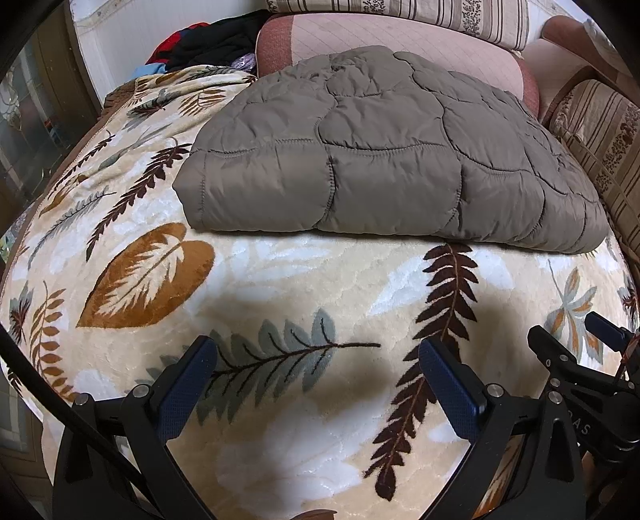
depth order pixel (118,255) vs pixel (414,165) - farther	pixel (118,255)
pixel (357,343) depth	167 mm
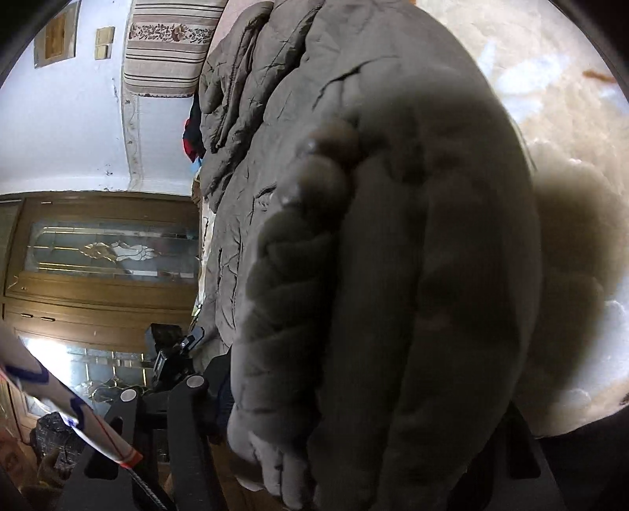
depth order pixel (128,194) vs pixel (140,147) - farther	pixel (128,194)
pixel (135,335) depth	1092 mm
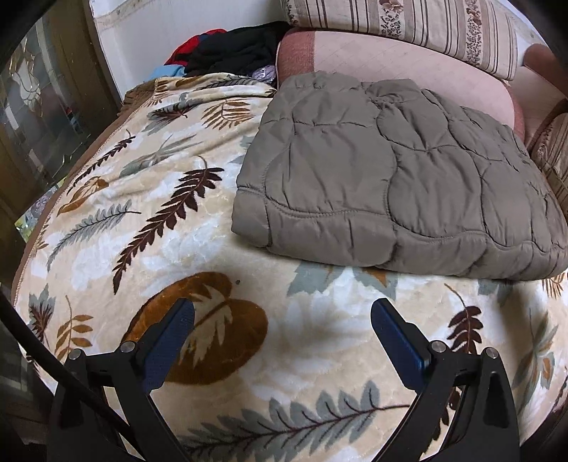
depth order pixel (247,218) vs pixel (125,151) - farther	pixel (125,151)
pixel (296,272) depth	215 mm
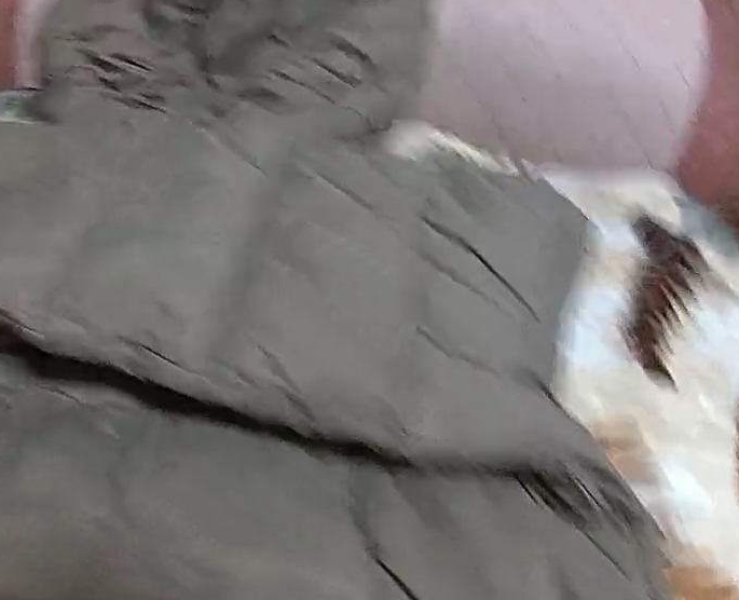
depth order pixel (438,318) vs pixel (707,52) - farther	pixel (707,52)
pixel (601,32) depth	529 mm
